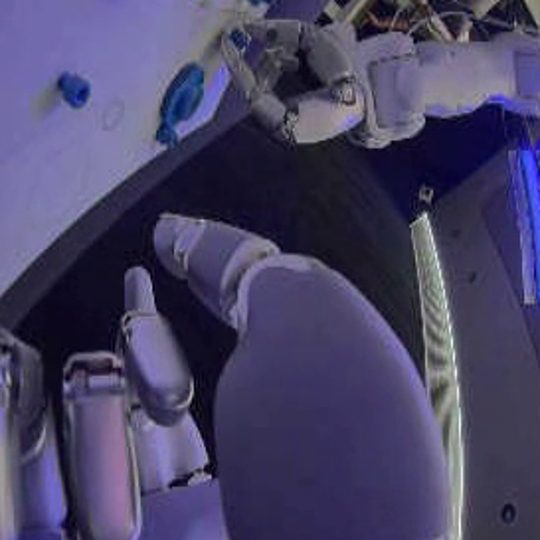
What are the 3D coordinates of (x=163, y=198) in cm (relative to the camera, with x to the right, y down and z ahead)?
(-16.9, -9.7, 40.7)

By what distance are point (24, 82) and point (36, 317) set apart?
22.7cm

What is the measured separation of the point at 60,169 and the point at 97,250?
169mm

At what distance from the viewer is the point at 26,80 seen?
8.1cm

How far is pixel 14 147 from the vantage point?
96 mm

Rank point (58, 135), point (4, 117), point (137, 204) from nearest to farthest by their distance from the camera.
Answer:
point (4, 117)
point (58, 135)
point (137, 204)

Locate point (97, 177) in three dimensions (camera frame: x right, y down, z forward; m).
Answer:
(-0.155, -0.076, 0.210)

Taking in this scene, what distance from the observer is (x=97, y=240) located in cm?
29.9

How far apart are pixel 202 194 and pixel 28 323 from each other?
0.342 meters

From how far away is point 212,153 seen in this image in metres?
0.542

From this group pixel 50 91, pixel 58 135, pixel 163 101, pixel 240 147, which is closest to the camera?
pixel 50 91

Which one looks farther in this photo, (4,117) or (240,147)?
(240,147)

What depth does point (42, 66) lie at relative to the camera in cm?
8.6

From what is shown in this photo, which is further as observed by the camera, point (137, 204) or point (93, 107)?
point (137, 204)

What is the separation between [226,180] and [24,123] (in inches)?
18.09

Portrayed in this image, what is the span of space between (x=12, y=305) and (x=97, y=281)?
0.114 metres

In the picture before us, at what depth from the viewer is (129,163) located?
256 millimetres

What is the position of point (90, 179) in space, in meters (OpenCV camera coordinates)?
(-0.154, -0.071, 0.198)

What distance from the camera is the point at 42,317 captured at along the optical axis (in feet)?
0.723

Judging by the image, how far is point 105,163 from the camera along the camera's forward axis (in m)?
0.209

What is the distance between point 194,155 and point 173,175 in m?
0.079

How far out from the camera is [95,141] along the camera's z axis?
17.4 centimetres
